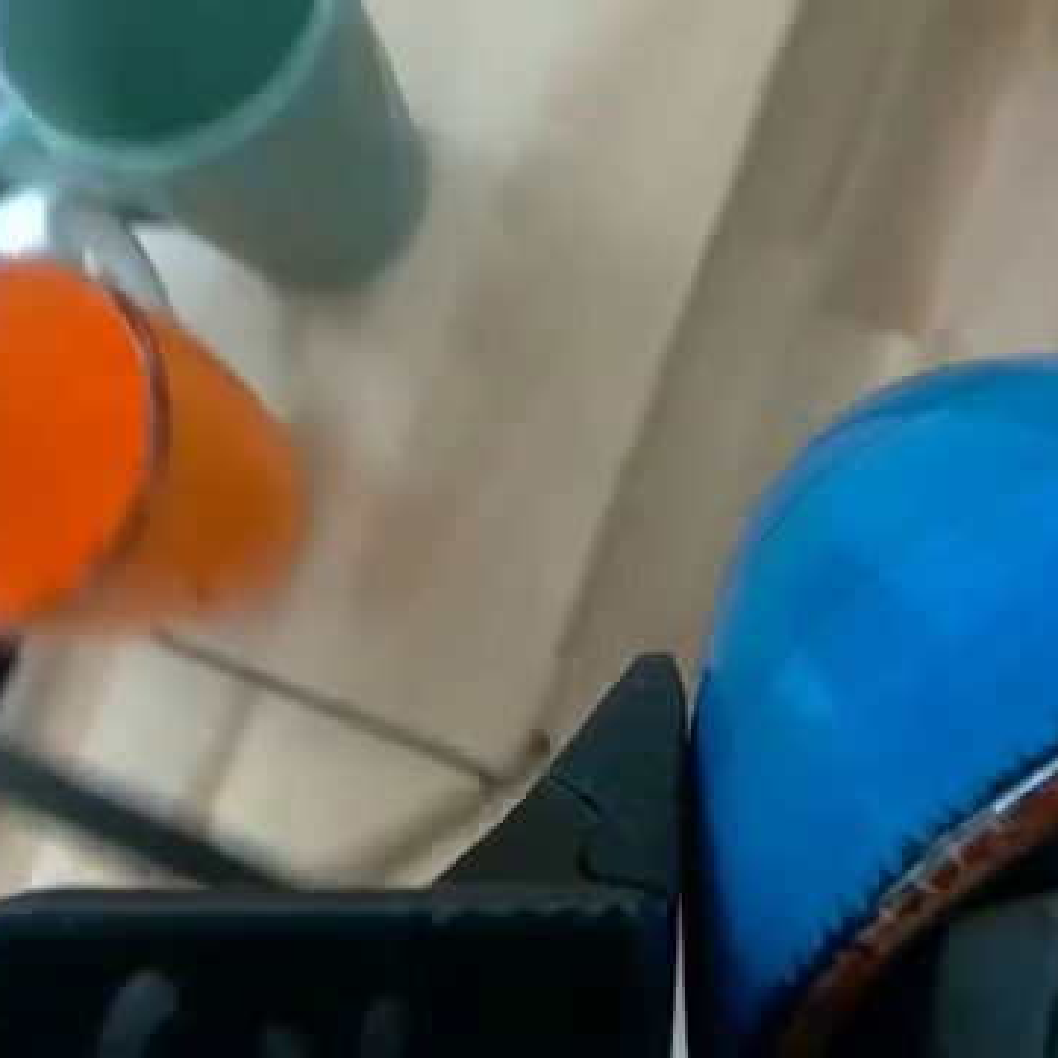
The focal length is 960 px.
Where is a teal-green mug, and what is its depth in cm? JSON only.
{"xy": [239, 133], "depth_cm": 21.8}
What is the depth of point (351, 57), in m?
0.24
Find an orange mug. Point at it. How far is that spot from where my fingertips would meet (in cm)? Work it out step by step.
Where the fingertips would meet: at (716, 703), depth ~ 11.0 cm
Orange mug: at (63, 421), depth ~ 22.2 cm
Ahead = object depth - fingertip depth = 22.2 - 11.0 = 11.2 cm
Right of the fingertips ~ -14.3 cm
Down from the fingertips ~ -4.6 cm
Straight-line distance = sqrt(ahead**2 + right**2 + down**2) = sqrt(11.2**2 + (-14.3)**2 + (-4.6)**2) = 18.7 cm
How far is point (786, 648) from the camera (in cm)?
7.8
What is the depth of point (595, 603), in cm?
33.6
